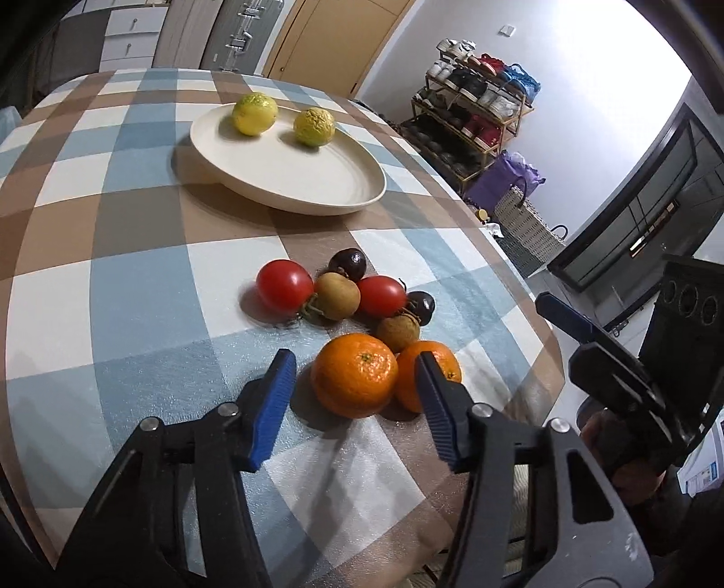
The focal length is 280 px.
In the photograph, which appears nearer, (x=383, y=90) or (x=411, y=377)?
(x=411, y=377)

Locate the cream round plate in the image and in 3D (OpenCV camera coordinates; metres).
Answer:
(290,172), at (-0.071, -0.122, 0.284)

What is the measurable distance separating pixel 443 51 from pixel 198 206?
2.35 meters

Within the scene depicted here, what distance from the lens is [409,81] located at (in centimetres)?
226.9

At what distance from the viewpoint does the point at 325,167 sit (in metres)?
0.32

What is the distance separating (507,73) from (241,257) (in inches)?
78.34

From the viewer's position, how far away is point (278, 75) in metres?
2.09

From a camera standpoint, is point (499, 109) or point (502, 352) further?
point (499, 109)

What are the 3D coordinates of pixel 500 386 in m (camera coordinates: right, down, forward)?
(0.150, 0.106, 0.244)

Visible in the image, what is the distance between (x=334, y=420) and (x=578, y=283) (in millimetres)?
3271

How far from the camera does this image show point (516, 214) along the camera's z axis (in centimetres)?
112.6

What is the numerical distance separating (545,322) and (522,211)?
0.93 metres

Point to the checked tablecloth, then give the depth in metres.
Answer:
(136, 317), 0.128 metres

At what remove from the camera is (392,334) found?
0.19m

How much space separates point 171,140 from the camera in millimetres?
230

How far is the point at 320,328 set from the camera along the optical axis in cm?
19.0

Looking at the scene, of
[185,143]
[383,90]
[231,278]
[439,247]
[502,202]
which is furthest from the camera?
[383,90]

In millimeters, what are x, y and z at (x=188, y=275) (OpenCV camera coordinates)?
(-111, -5, 163)

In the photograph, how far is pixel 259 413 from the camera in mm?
75
